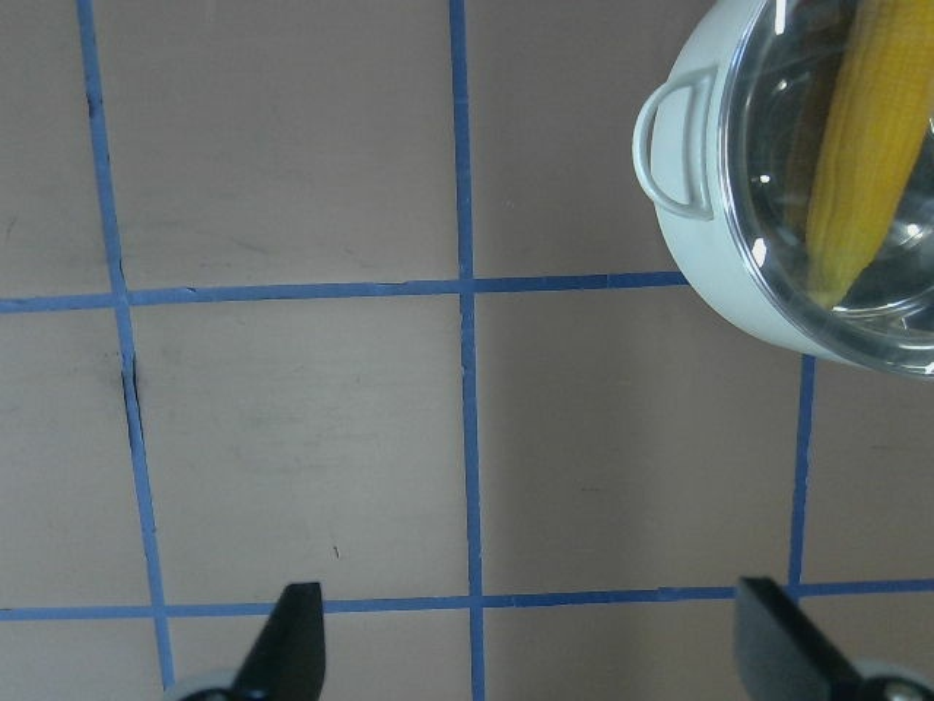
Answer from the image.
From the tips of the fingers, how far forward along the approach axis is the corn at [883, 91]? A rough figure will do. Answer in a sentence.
Looking down the gripper's axis, the fingertips are behind the corn at [883, 91] by 0.22 meters.
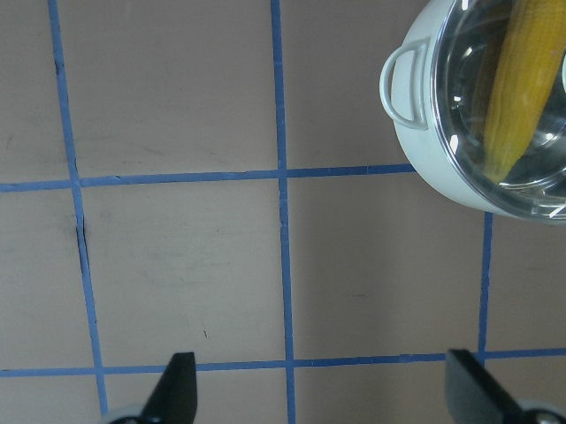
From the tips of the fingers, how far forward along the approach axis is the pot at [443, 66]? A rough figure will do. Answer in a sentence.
Looking down the gripper's axis, the fingertips are behind the pot at [443, 66] by 0.18 meters.
